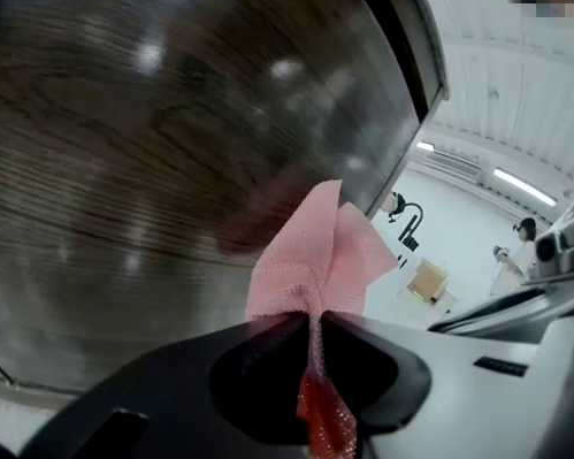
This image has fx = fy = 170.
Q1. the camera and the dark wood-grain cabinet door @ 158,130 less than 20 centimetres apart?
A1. yes

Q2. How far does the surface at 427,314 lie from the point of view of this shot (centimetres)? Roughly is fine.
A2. around 253 centimetres

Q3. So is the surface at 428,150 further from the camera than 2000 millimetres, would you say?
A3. yes

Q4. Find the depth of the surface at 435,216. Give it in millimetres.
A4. around 3013 millimetres

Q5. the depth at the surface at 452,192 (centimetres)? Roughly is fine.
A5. around 283 centimetres

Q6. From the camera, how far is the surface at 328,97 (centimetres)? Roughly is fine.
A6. around 9 centimetres

